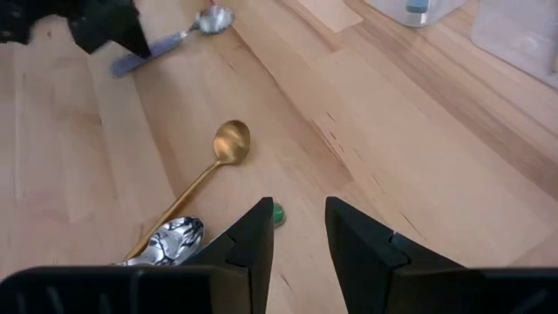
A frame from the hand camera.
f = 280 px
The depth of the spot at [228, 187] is 9.6 in.
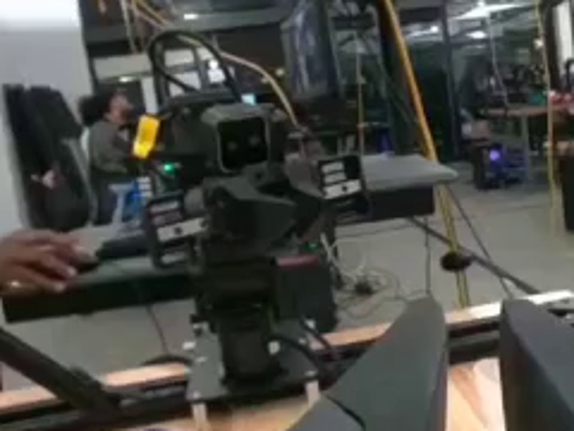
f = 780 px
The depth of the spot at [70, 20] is 227.1 in.
